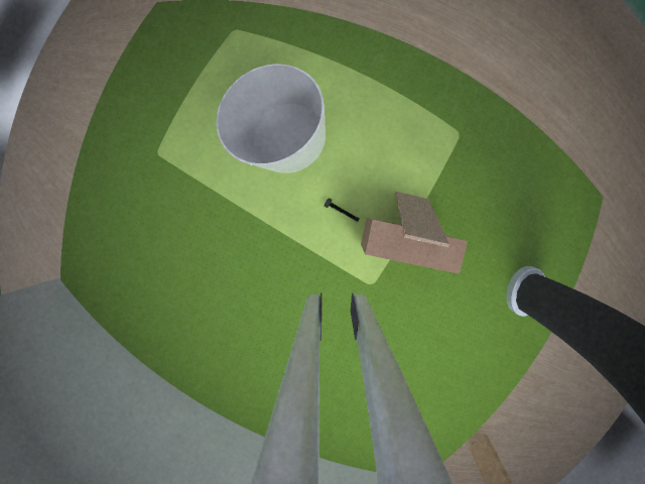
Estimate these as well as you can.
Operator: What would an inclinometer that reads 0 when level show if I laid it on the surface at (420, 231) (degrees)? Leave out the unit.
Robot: 63
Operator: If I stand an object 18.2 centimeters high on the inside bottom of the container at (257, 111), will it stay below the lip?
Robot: no
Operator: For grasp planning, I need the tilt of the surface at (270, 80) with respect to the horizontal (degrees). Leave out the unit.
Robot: 87
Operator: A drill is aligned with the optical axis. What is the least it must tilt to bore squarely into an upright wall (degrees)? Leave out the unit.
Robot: 81
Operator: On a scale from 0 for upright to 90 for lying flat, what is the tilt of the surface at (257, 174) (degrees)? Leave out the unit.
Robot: 90
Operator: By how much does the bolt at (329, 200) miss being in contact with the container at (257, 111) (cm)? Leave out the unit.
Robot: 5.7
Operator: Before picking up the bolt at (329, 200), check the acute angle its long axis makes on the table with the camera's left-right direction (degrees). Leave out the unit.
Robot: 29
